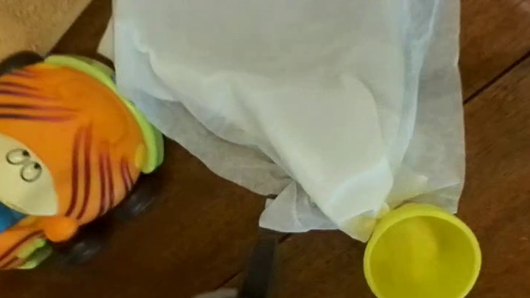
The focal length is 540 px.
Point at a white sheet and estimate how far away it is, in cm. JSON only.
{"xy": [291, 48], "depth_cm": 27.8}
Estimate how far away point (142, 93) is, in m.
0.28
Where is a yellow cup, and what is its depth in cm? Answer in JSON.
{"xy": [422, 268], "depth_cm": 29.9}
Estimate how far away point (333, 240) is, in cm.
31.7
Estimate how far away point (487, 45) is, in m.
0.28
